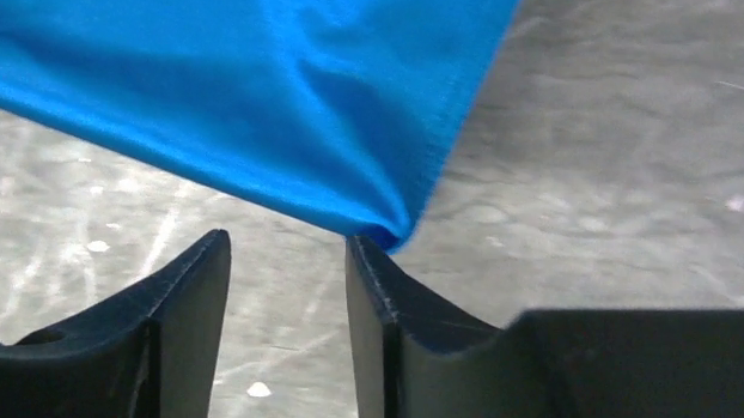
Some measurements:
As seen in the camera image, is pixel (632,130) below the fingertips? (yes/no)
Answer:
no
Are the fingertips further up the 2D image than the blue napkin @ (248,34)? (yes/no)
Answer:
no
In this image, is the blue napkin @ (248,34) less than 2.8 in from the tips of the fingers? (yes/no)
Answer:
no
